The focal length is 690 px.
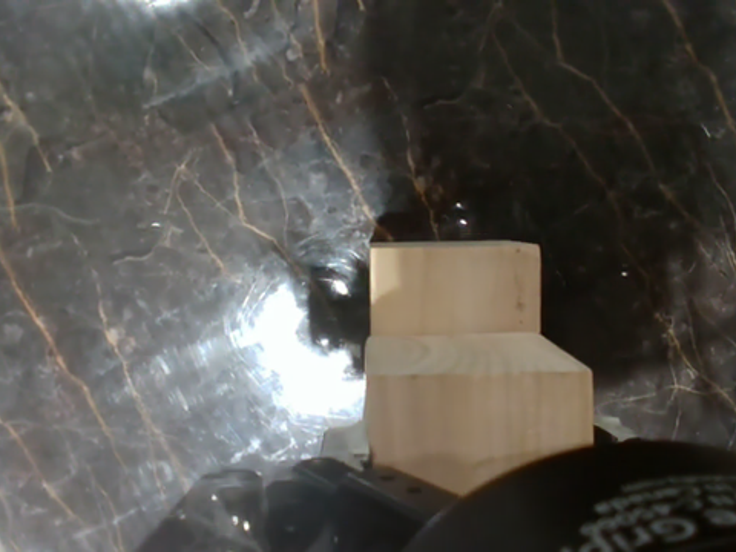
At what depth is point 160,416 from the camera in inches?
11.80

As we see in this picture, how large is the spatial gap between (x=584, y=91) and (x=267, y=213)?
141 mm

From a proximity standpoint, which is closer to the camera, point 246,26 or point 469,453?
point 469,453

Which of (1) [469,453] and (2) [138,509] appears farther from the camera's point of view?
(2) [138,509]

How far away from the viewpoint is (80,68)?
0.29 m

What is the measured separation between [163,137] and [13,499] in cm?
17.2

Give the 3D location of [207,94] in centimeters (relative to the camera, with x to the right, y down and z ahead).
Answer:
(-6.7, -7.6, 28.9)

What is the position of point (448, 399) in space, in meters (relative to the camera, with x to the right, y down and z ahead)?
(0.020, 0.030, 0.170)

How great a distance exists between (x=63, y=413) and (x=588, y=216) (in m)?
0.24

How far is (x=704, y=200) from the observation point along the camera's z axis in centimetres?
29.5

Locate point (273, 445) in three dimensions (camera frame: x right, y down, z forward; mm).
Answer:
(-41, 74, 301)

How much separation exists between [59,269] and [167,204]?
0.06 meters

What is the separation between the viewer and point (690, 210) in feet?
0.97

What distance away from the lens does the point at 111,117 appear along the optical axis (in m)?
0.29

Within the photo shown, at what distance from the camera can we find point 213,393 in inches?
11.78

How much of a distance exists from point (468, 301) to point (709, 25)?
16.0 cm

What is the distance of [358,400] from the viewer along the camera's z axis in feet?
0.98

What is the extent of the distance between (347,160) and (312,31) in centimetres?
5.4

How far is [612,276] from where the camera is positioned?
11.69 inches

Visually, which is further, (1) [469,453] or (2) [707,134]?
(2) [707,134]

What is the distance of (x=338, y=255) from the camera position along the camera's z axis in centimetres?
29.5
